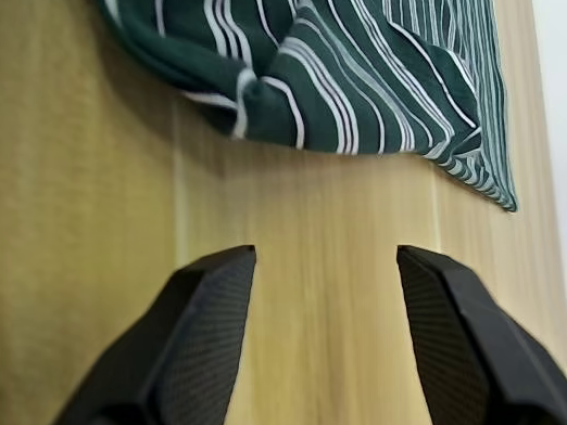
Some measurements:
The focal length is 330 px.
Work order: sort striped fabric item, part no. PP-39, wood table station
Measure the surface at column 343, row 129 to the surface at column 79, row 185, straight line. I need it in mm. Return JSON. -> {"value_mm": 94}
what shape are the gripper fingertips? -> Tapered, with blunt flat ends
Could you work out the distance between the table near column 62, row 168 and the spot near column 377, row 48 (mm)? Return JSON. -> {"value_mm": 161}
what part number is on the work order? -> PP-39
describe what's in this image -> A dark green fabric with white stripes lies crumpled on a light wooden surface, with two black gripper fingers at the bottom of the view.
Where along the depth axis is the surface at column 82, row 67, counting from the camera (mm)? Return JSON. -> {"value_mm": 86}
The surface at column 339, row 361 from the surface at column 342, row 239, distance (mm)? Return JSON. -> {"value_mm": 58}
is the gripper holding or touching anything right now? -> No, the jaws are open and there's nothing between them.
